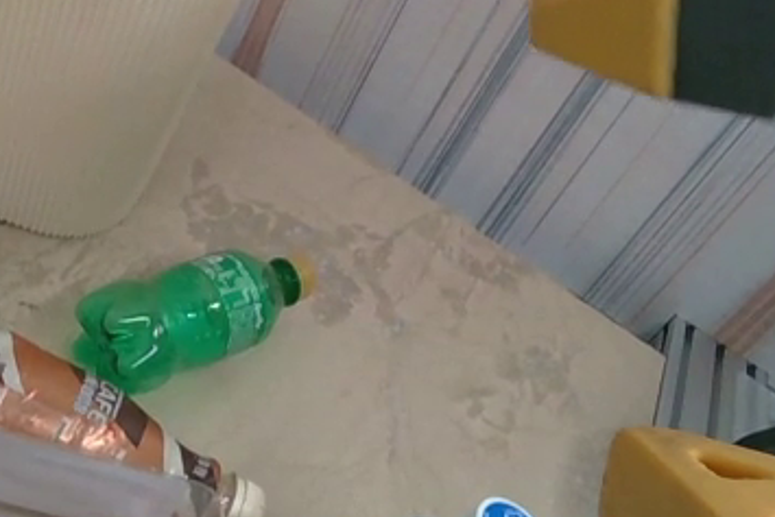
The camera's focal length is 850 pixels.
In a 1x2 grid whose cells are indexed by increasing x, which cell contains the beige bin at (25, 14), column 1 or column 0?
Column 0.
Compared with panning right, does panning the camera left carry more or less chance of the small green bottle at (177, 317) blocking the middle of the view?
More.
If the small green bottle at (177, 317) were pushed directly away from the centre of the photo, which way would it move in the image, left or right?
Left.
